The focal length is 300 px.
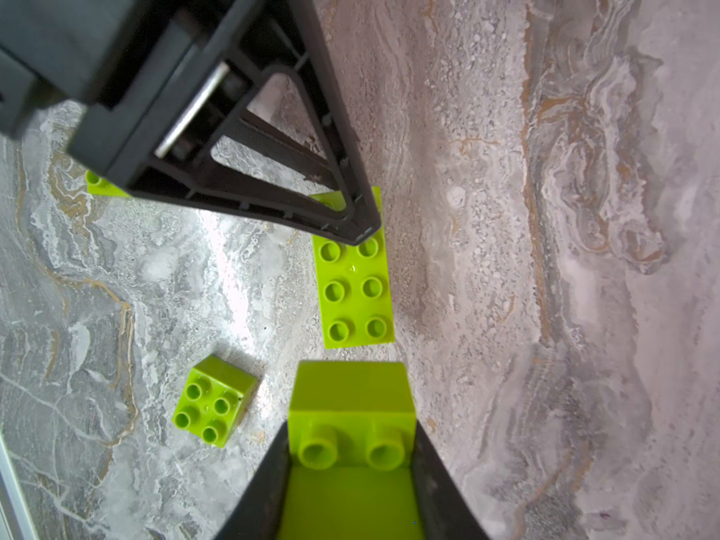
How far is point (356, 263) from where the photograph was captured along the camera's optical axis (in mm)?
131

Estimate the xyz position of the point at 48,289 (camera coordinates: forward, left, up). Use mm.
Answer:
(176, 190, -11)

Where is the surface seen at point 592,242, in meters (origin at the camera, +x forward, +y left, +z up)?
(0.166, -0.123, 0.014)

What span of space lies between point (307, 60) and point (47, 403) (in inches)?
9.78

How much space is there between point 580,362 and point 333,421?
16.0 centimetres

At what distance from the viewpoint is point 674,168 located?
16.2 centimetres

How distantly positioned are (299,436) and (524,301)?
5.60 inches

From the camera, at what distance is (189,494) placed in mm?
185

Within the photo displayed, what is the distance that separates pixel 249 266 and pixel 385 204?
0.276 ft

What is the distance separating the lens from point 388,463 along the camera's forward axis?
74mm

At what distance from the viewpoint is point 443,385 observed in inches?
6.89

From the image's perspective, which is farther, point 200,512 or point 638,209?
point 200,512

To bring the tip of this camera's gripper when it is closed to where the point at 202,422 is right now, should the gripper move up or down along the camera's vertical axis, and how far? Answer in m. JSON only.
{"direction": "down", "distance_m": 0.027}

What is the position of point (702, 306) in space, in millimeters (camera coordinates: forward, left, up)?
(168, -179, -18)

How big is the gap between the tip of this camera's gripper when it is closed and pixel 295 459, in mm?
23

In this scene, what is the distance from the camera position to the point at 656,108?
160 millimetres

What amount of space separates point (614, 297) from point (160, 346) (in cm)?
25.7

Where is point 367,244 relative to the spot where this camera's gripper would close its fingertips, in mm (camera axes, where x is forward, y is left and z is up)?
(34, -7, 59)

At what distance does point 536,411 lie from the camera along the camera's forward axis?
0.574 feet

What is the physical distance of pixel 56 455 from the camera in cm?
18.5

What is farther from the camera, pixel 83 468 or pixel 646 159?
pixel 83 468

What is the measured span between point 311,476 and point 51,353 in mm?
208

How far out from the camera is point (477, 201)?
166mm

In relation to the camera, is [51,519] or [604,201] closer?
[604,201]

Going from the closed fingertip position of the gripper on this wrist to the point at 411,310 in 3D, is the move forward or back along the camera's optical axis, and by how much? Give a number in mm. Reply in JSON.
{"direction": "forward", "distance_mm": 76}
